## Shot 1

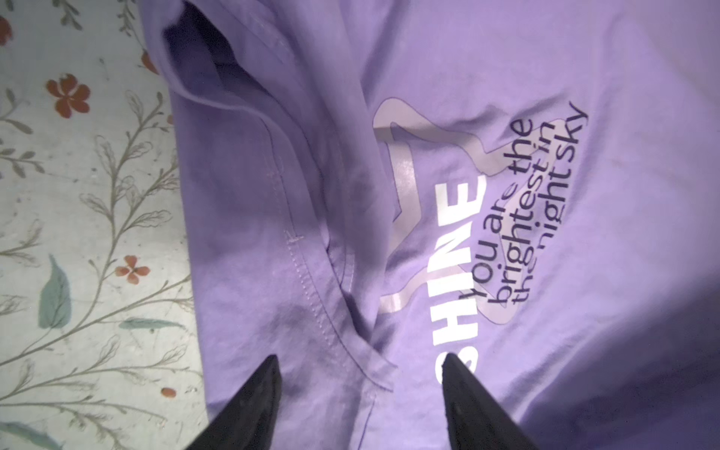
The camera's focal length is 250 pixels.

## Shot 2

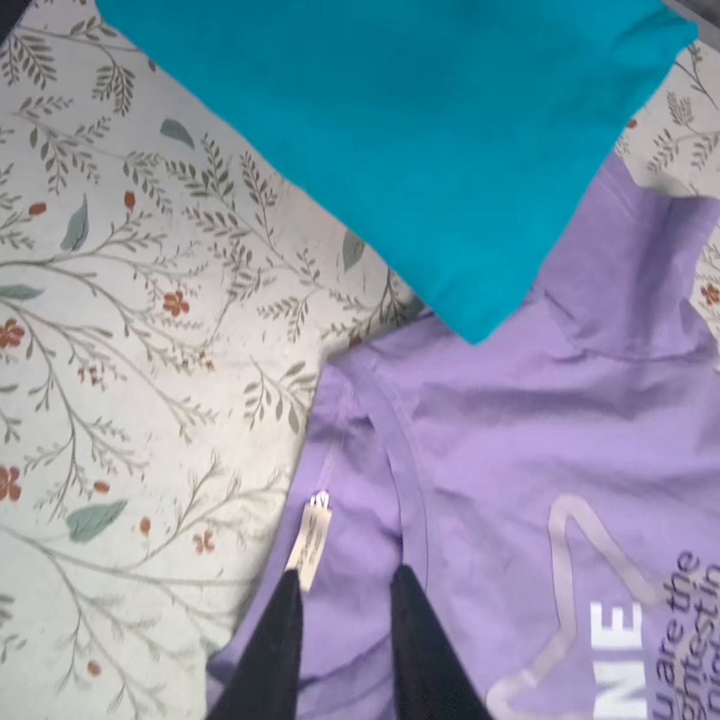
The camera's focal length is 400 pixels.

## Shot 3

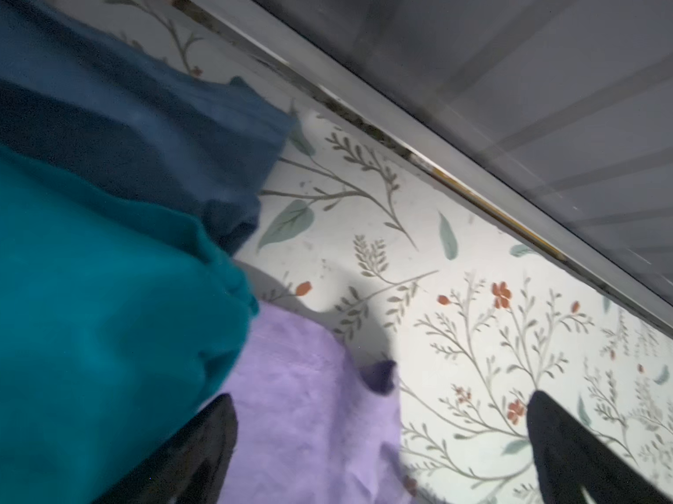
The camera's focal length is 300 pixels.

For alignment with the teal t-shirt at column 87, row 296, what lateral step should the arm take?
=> Left: 6.6 cm.
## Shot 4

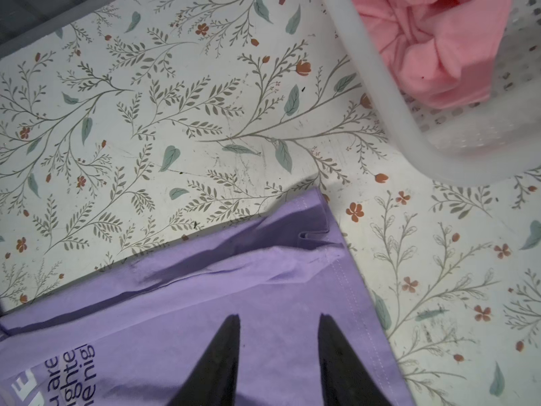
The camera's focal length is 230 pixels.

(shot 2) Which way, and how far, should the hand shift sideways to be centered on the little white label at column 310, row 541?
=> Left: 1.8 cm.
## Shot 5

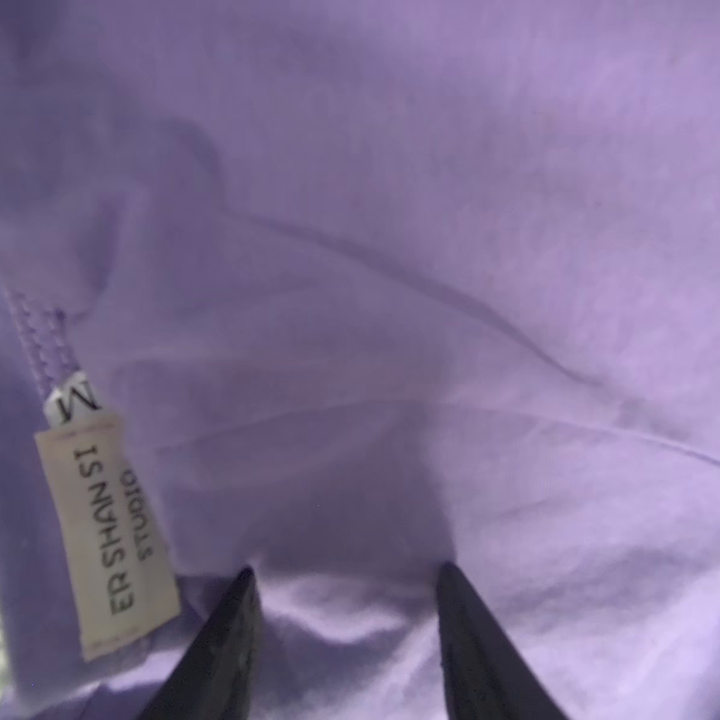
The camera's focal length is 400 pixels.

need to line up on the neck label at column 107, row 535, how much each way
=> Left: 4.8 cm, then up: 2.0 cm.
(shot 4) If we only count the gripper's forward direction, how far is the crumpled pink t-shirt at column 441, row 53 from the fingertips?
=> 14.9 cm.
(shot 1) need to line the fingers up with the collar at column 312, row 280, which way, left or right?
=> Left.
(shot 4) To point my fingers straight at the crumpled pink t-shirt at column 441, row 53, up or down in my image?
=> Up.
